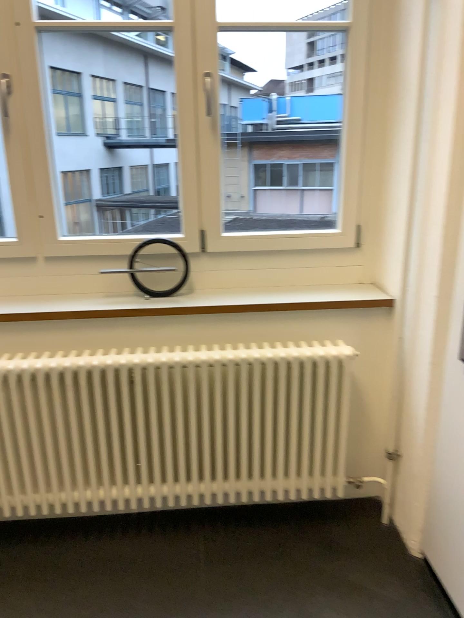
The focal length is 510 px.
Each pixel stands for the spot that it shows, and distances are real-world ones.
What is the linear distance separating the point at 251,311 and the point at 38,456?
93cm

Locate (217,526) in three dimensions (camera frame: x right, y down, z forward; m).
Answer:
(-0.05, 0.88, 2.01)

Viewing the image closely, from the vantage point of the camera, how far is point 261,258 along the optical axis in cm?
205

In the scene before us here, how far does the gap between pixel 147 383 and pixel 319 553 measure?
876 millimetres

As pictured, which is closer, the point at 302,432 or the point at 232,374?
the point at 232,374

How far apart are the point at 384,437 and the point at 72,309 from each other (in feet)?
4.14

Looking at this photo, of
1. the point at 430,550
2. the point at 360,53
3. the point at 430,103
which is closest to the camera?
the point at 430,103

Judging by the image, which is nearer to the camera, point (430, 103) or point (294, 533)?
point (430, 103)

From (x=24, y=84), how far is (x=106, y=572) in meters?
1.72

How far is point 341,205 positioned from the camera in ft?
6.74

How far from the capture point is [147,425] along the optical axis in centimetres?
183

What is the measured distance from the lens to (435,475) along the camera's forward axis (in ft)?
5.41

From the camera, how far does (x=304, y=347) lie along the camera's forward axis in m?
1.89

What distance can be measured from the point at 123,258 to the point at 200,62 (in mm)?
771

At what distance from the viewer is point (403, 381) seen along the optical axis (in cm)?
194

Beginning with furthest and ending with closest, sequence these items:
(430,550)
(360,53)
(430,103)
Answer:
(360,53), (430,550), (430,103)

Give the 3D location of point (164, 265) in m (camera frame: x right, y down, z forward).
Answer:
(-0.26, -0.14, 2.00)

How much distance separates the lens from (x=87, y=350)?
1.81m

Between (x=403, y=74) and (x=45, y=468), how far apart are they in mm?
1857

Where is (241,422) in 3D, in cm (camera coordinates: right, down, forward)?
(4, 43, 185)

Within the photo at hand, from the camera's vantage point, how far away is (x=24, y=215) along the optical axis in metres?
1.90

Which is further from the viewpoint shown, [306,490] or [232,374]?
[306,490]

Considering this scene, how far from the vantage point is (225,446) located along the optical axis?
187 centimetres
